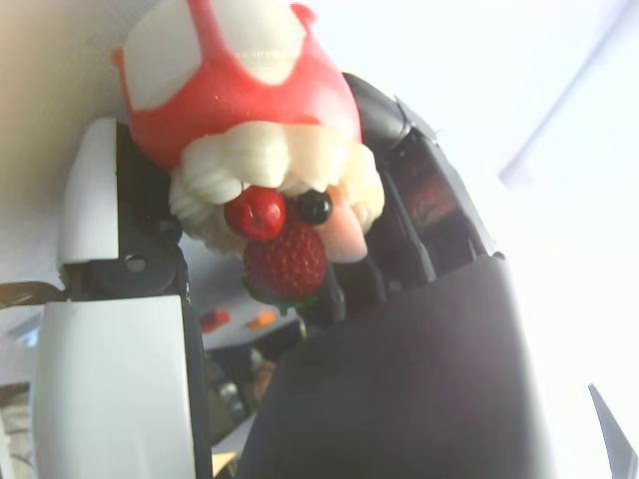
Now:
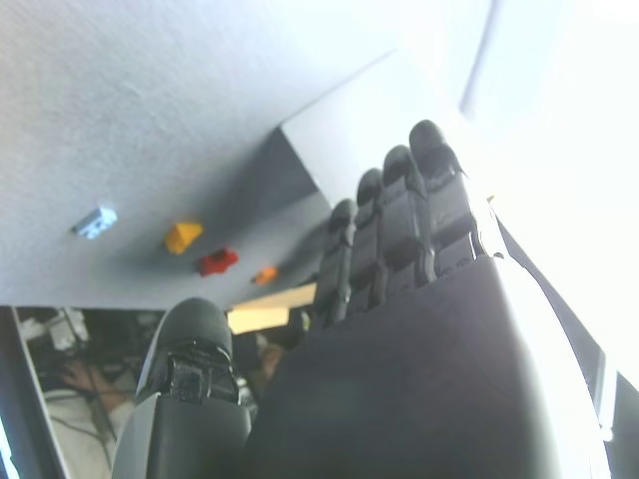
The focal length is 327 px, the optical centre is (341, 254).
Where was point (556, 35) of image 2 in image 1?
out of view
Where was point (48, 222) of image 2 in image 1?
out of view
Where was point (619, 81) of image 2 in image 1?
out of view
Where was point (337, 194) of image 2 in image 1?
hidden
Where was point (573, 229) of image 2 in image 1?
[620, 327]
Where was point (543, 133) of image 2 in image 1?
[605, 224]
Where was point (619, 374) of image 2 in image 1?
out of view
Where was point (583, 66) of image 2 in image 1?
out of view
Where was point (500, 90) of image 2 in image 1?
[558, 166]
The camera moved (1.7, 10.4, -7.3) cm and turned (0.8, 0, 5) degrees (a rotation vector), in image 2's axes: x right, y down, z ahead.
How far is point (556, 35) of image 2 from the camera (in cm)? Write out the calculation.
In image 1: out of view, so can't triangulate
Estimated depth ≈ 32.5 cm
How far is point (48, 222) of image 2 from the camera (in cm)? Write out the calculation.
In image 1: out of view, so can't triangulate
Estimated depth ≈ 27.9 cm
